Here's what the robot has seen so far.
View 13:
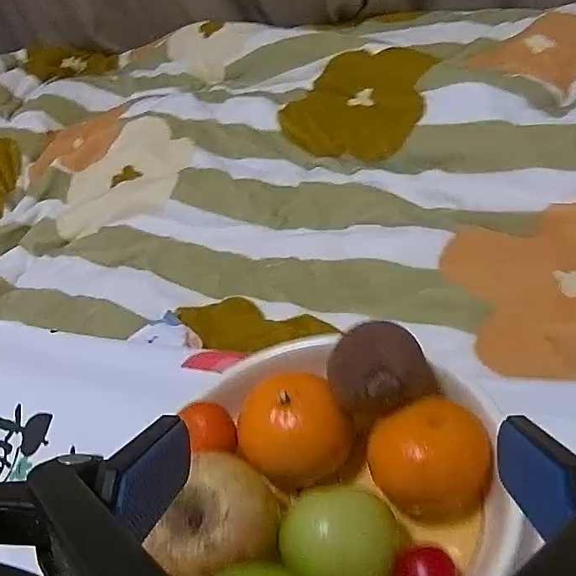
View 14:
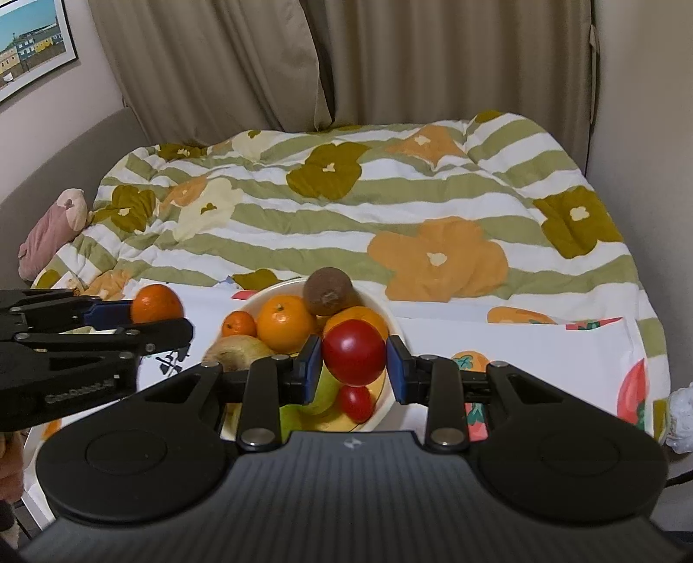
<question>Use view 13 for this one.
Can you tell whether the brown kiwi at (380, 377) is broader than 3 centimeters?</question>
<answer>yes</answer>
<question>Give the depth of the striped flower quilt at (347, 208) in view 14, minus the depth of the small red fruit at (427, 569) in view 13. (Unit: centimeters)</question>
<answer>55.7 centimeters</answer>
